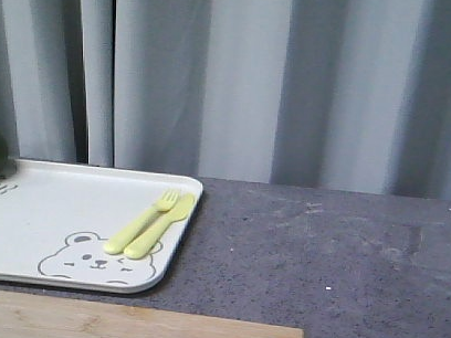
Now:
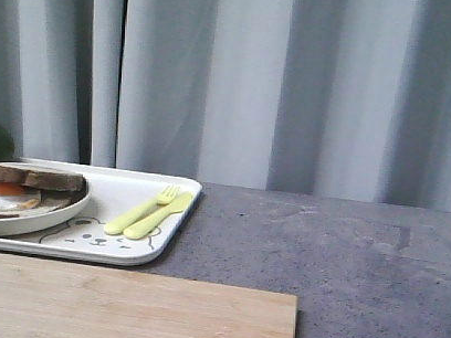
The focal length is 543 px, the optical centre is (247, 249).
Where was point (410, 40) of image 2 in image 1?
[420, 25]
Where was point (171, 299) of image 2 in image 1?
out of view
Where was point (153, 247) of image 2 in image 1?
[154, 269]
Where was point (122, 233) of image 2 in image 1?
[122, 252]
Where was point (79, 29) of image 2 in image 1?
[66, 20]
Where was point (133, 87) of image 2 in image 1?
[127, 82]
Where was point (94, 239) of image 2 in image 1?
[94, 260]
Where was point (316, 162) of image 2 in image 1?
[322, 153]
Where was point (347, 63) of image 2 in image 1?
[353, 50]
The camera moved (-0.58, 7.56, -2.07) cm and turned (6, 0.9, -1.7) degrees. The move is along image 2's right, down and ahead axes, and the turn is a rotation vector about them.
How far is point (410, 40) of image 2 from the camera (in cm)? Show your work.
Match in image 1: (420, 25)
Lens distortion: small
Without the rotation = (420, 25) rotated by (-6, -0.9, 1.7) degrees = (410, 95)
Shift in y = 95 - 40 = 55 px
Pixels from centre = 95 - 249 = -154 px
Depth = (focal length · move down - pixels from centre · move ahead) / shift = (543 · 7.56 - (-154) · (-2.07)) / 55 = (4105.08 - 318.78) / 55 = 3786.3 / 55 = 68.8 cm
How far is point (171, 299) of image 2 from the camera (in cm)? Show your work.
Match in image 1: out of view, so can't triangulate
Depth ≈ 44.2 cm
